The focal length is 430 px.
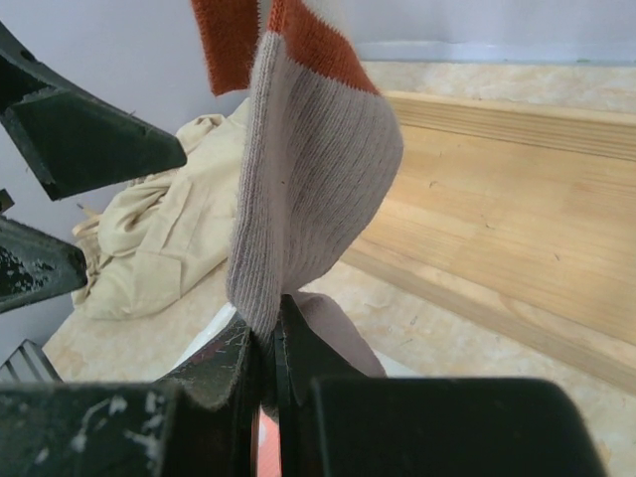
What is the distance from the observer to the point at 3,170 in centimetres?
59.3

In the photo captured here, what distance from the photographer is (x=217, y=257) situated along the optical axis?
0.58 metres

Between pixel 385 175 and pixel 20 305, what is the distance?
0.11m

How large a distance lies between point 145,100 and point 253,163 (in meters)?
0.72

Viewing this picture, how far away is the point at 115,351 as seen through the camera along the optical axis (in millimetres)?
583

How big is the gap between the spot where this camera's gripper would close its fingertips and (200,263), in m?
0.45

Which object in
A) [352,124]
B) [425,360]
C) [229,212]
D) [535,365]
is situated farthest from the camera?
[229,212]

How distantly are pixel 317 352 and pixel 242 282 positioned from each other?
2.7 cm

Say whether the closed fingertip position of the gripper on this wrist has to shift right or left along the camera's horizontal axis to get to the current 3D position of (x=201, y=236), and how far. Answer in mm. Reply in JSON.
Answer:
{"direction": "left", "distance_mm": 150}

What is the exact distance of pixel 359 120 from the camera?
0.12 m

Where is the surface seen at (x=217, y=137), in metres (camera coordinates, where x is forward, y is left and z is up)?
(0.685, 0.164, 0.163)

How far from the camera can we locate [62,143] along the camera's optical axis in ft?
0.61

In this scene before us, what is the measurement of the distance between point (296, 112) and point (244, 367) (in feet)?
0.22

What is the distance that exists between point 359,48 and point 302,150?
2.422 feet

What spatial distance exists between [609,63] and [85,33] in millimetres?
718

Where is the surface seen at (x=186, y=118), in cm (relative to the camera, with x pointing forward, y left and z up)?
(79.1, 24.8, 22.5)

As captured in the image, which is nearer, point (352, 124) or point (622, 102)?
point (352, 124)

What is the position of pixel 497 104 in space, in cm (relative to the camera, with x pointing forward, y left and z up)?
(49.9, -20.1, 15.0)

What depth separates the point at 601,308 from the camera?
380mm

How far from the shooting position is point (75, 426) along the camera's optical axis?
3.0 cm

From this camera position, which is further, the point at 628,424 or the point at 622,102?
the point at 622,102

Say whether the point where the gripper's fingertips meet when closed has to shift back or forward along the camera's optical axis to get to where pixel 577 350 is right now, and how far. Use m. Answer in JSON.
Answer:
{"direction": "forward", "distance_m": 0.189}

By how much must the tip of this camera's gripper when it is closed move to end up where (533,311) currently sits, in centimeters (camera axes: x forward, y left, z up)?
(20.4, -18.5, -3.6)

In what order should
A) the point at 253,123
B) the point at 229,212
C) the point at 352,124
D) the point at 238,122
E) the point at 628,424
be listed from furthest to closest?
the point at 238,122, the point at 229,212, the point at 628,424, the point at 352,124, the point at 253,123

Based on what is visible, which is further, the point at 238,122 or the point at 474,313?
the point at 238,122

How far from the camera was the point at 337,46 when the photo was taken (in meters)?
0.11

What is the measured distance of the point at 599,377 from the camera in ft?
1.15
